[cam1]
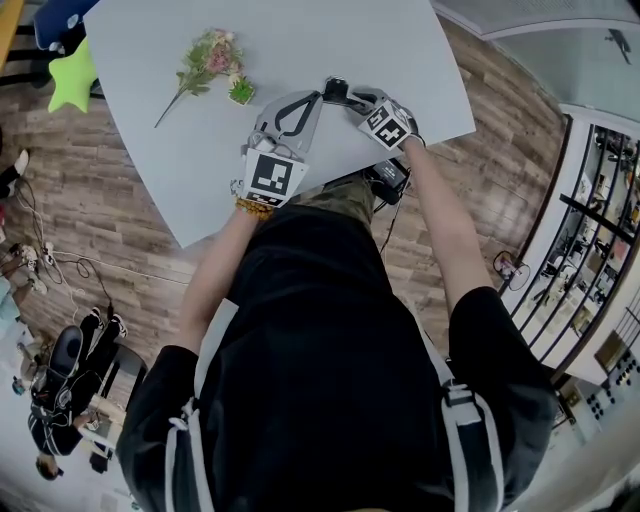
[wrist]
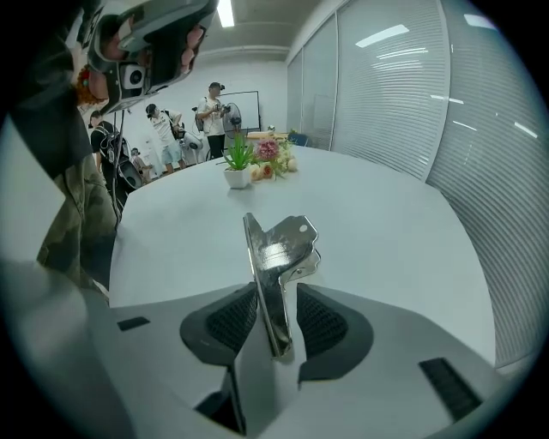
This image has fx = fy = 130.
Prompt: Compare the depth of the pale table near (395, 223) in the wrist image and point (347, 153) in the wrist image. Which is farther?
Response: Point (347, 153) in the wrist image.

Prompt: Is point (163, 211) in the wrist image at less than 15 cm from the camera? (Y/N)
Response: N.

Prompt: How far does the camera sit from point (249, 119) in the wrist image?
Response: 255.5 cm.

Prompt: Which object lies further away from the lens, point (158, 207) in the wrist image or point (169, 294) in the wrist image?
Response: Point (158, 207) in the wrist image.

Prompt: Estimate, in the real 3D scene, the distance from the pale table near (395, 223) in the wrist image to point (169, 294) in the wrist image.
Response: 33.9 cm.

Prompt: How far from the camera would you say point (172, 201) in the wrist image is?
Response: 25.3 cm.

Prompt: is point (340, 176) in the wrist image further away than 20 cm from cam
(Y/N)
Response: Y.

